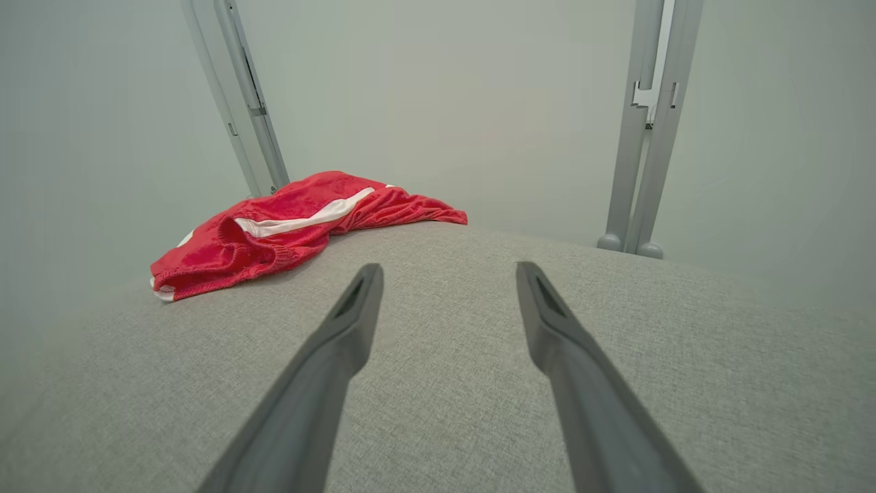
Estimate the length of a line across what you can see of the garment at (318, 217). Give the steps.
Real size ≈ 33.2 cm
Endpoints: (157, 260), (409, 194)
Apparent size = sqrt((409 - 157)^2 + (260 - 194)^2) = 260 px
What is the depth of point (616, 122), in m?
0.56
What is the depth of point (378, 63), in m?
0.74
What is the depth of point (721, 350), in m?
0.22
